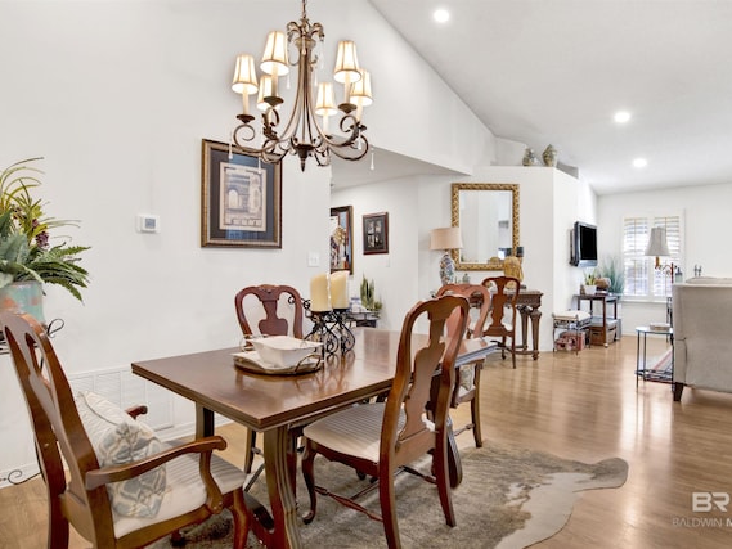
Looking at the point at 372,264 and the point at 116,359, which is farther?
the point at 372,264

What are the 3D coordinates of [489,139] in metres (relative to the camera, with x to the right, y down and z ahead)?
(1.68, -1.83, 5.94)

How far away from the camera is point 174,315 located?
2.82 meters

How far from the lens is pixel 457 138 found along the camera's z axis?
208 inches

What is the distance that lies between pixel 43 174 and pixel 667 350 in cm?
678

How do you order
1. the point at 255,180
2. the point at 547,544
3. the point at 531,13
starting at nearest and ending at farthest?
the point at 547,544 → the point at 255,180 → the point at 531,13

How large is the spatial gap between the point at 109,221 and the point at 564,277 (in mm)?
5481

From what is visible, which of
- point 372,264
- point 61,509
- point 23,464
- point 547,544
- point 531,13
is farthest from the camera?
point 372,264

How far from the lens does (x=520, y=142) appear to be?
6.10 metres

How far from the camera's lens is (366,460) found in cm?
157

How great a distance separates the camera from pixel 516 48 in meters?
4.34

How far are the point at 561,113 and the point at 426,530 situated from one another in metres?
5.00

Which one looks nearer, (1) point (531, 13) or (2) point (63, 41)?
(2) point (63, 41)

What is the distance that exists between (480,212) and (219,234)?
3626 mm

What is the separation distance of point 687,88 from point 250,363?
5.13 m

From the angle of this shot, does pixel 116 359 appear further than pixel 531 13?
No

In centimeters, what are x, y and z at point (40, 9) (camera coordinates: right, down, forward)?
(-171, -139, 231)

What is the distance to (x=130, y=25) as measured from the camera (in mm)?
2617

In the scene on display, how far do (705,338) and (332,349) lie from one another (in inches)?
122

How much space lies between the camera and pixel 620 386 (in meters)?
3.98

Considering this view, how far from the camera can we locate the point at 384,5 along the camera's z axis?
13.7 feet

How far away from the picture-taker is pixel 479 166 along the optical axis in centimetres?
563

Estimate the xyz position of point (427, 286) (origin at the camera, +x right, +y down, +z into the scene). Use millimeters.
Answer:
(775, 145, 5495)
